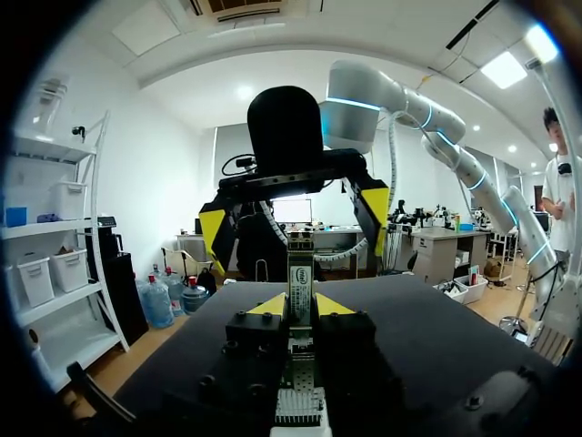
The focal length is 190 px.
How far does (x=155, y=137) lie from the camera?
1.724 m

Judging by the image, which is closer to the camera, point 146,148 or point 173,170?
point 146,148

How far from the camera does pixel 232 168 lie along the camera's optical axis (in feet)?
9.828

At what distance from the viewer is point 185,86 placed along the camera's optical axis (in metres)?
1.551

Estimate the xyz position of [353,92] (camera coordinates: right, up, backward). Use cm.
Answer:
(8.4, 20.5, -24.2)

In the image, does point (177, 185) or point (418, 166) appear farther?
point (418, 166)

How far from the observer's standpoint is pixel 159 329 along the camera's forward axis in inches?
46.39

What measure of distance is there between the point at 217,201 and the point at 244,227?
72.50 inches

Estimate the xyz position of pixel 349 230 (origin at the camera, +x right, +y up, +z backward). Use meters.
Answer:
(0.665, -0.109, -2.515)

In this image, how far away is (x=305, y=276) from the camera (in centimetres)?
10.3

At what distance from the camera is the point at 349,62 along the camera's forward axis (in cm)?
22.2

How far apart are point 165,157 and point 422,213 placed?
3.304 m

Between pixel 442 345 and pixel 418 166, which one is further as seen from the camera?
pixel 418 166

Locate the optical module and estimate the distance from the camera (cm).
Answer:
(299, 274), 10.3 cm

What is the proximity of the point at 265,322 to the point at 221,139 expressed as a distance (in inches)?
139.93

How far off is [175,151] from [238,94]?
1.224 m

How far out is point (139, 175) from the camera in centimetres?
155.1

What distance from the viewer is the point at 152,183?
1806mm
